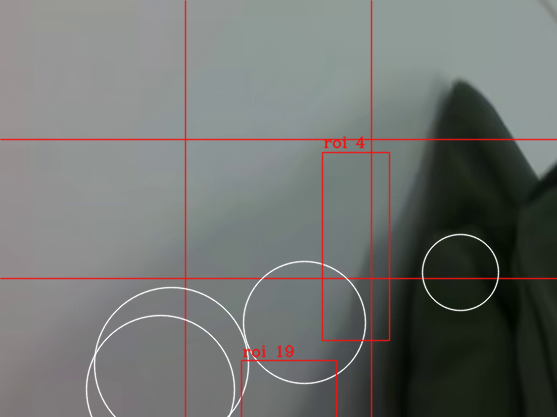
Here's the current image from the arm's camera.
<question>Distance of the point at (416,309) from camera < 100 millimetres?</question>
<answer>no</answer>
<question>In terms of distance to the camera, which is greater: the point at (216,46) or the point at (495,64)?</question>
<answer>the point at (495,64)</answer>
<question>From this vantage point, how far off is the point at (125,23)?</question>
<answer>roughly 236 millimetres</answer>
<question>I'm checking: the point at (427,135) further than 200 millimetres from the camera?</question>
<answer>yes</answer>
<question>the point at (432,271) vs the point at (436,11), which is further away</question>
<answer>the point at (436,11)</answer>
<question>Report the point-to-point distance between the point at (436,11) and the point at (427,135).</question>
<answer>roughly 56 millimetres</answer>
